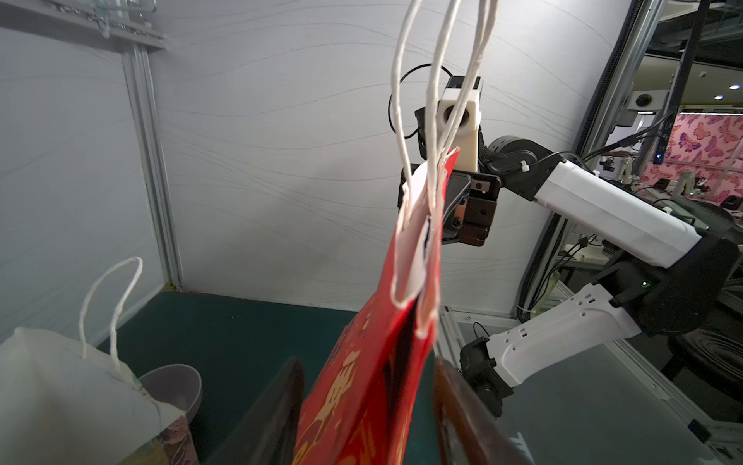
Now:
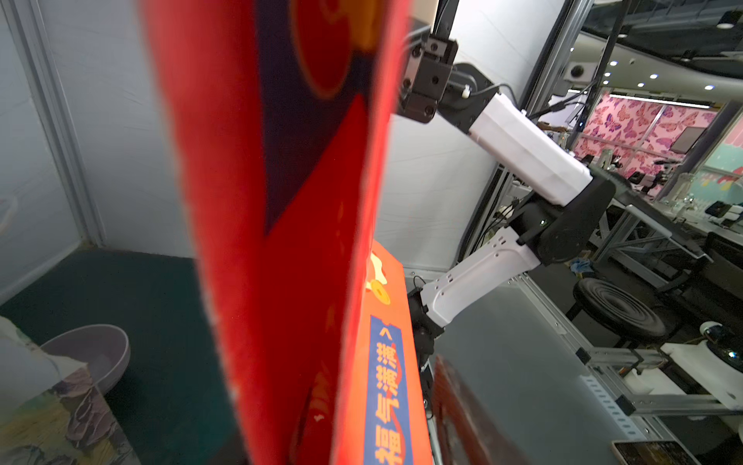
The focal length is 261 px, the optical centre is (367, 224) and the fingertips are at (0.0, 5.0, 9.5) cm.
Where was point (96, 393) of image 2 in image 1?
[189, 441]
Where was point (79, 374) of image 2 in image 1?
[179, 422]
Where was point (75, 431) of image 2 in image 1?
out of view
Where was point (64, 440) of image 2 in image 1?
out of view
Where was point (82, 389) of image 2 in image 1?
[180, 436]
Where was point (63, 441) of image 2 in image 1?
out of view
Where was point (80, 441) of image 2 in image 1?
out of view
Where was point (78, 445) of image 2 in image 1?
out of view
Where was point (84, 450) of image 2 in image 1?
out of view
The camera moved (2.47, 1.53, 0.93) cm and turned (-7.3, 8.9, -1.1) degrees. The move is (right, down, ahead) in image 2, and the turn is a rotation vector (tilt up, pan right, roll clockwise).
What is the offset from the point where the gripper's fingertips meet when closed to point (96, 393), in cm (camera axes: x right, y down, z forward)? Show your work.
In image 1: (189, 441)
Lens distortion: small
Without the rotation = (189, 441) rotated by (7.3, -8.9, 1.1) degrees = (140, 408)
Shift in x = 140 - 96 = 44 px
Pixels from centre = 140 - 367 = -227 px
Depth = (focal length × move right - pixels from centre × move ahead) / shift = (261 × 2.47 - (-227) × 0.93) / 44 = (644.67 - (-211.11)) / 44 = 855.78 / 44 = 19.4 cm
Right of the camera ≈ -20.2 cm
Down from the camera ≈ 11.8 cm
From the fingertips = (right, down, depth) - fingertips = (-20.2, 11.8, 19.4) - (0.0, 5.0, 9.5) = (-20.2, 6.8, 9.9) cm
If I closed now, would that point be between the fingertips? no
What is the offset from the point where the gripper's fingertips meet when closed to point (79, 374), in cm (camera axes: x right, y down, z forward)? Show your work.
In image 1: (179, 422)
Lens distortion: small
Without the rotation = (179, 422) rotated by (7.3, -8.9, 1.1) degrees = (127, 391)
Shift in x = 127 - 79 = 48 px
Pixels from centre = 127 - 367 = -240 px
Depth = (focal length × move right - pixels from centre × move ahead) / shift = (261 × 2.47 - (-240) × 0.93) / 48 = (644.67 - (-223.2)) / 48 = 867.87 / 48 = 18.1 cm
Right of the camera ≈ -20.1 cm
Down from the camera ≈ 9.9 cm
From the fingertips = (right, down, depth) - fingertips = (-20.1, 9.9, 18.1) - (0.0, 5.0, 9.5) = (-20.1, 4.9, 8.6) cm
If I closed now, would that point be between the fingertips? no
